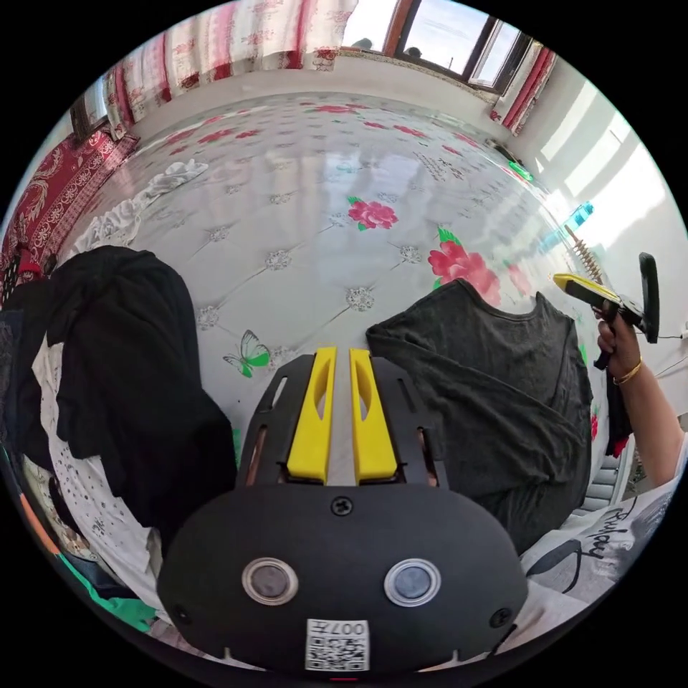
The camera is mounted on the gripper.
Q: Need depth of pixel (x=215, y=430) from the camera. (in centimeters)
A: Estimated at 13.1 cm.
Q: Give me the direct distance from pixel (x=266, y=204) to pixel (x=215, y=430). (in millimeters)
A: It comes to 351 mm.
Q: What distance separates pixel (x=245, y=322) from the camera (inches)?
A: That's 8.8 in.
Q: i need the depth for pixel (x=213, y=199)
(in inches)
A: About 10.9 in.
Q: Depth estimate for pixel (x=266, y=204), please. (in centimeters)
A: Somewhere near 27.9 cm.
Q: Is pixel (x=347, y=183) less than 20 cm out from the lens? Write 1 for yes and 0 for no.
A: 0
